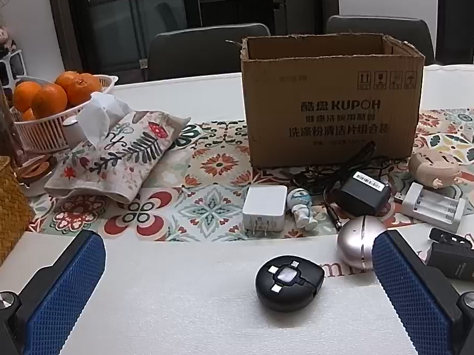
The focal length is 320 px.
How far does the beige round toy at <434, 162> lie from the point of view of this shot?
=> The depth is 343 millimetres.
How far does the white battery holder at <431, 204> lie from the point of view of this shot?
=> The depth is 323 millimetres.
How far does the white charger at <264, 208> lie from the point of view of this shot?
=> The depth is 336 millimetres.
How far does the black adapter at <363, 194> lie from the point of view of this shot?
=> The depth is 325 millimetres.
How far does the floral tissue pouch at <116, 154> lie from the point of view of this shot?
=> The depth is 394 millimetres.
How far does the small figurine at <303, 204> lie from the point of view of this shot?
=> The depth is 337 millimetres.
